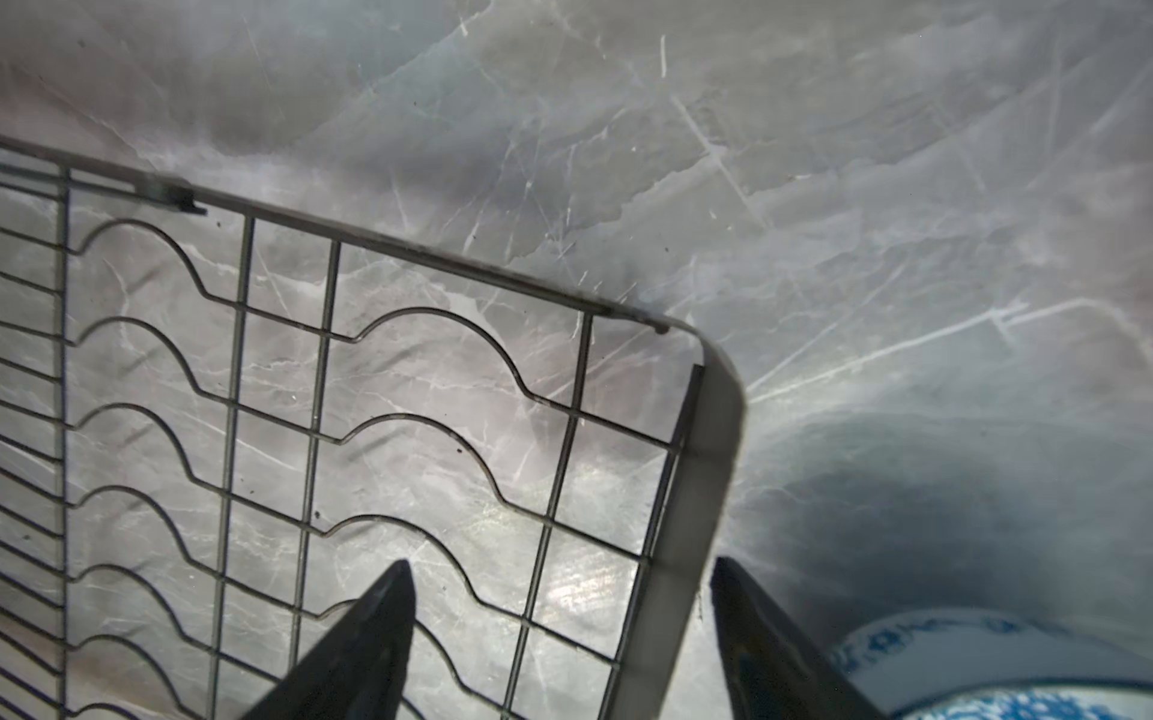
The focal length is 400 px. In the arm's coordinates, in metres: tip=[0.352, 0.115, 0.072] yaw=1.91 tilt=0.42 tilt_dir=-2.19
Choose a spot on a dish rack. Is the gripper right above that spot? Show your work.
Dish rack: pixel (666, 571)
Going straight down, the gripper lands at: (597, 471)
Offset right in the picture ≈ 0.026 m
Offset up in the picture ≈ -0.035 m
Picture right, in the arm's axes = (cos(yaw), sin(yaw)) = (cos(1.91), sin(1.91)) = (-0.333, 0.943)
Picture up, in the arm's axes = (-sin(yaw), cos(yaw)) = (-0.943, -0.333)
Move = offset right * picture right + offset up * picture up = 0.026 * (-0.333, 0.943) + (-0.035) * (-0.943, -0.333) = (0.024, 0.036) m
Goal = tip + move = (0.352, 0.115) + (0.024, 0.036) = (0.376, 0.151) m
Length of the move = sqrt(0.024^2 + 0.036^2) = 0.043 m
Lined up (within 0.02 m)? 0.043 >= 0.02, so no
